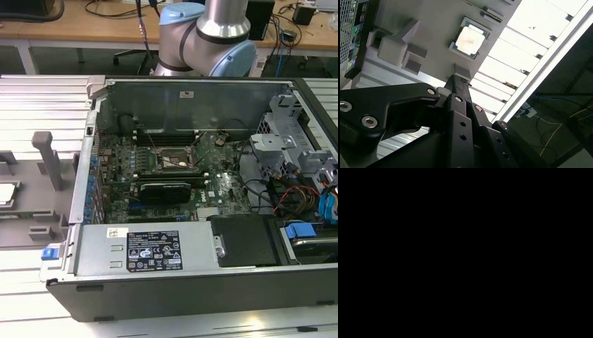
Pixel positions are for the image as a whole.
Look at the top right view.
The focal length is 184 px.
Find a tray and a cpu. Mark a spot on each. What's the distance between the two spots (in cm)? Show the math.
Tray: at (436, 13), depth ≈ 31.9 cm
Cpu: at (469, 39), depth ≈ 32.6 cm
Gap in the image plane ≈ 7.4 cm
Depth gap = 32.6 - 31.9 = 0.7 cm
Total distance = sqrt(gap in the image plane^2 + depth gap^2) = sqrt(7.4^2 + 0.7^2) = 7.4 cm
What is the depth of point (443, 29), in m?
0.332
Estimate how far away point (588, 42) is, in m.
1.117
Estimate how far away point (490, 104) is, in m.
0.423
